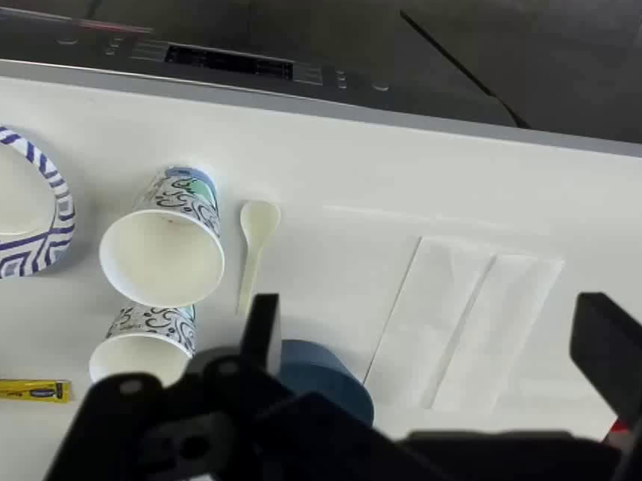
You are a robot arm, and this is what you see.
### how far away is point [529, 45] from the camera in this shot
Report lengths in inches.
52.4 inches

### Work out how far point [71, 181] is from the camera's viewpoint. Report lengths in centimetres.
48.3 centimetres

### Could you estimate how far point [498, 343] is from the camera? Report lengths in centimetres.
62.9 centimetres

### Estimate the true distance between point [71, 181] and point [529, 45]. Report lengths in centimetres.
119.4 centimetres

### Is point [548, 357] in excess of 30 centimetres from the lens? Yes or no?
yes

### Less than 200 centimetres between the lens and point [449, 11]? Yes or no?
yes

